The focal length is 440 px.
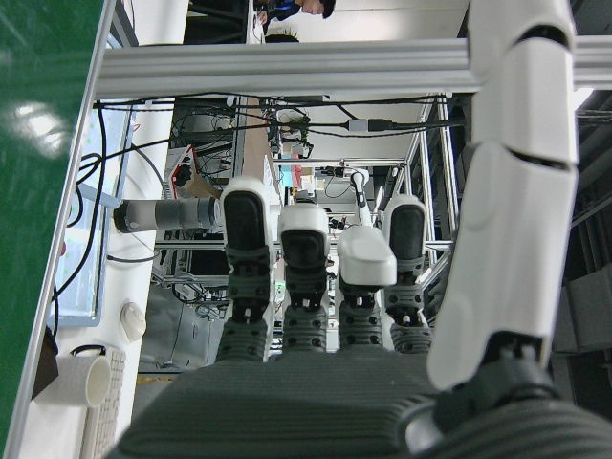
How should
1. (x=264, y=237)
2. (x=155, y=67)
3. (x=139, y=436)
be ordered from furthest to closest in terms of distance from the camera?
(x=155, y=67) → (x=264, y=237) → (x=139, y=436)

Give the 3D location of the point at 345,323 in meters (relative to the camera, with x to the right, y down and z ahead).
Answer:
(0.016, 0.038, 0.183)

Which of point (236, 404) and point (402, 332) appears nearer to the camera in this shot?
point (236, 404)

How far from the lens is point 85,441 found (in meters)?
0.79

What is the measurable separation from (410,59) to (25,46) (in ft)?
1.35

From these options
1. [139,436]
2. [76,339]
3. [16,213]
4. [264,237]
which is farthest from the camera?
[76,339]

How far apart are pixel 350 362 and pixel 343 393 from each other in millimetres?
11

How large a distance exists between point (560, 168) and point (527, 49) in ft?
0.09

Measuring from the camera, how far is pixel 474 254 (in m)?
0.09

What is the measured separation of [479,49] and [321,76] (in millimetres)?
459

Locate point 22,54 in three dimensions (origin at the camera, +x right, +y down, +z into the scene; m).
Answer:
(-0.177, -0.111, 0.273)

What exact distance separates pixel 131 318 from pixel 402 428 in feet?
3.05

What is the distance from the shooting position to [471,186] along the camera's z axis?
96mm

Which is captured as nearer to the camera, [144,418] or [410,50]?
[144,418]

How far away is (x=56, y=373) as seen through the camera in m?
0.66

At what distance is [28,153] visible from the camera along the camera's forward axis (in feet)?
0.91

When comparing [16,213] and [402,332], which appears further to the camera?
[16,213]

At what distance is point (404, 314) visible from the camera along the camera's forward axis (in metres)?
0.19

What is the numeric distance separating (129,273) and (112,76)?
1.704 ft

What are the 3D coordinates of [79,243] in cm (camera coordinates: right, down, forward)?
(-38.4, 1.8, 74.8)

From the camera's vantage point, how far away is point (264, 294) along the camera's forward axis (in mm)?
187

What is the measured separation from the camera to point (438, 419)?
0.297 feet

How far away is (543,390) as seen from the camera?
8.3cm
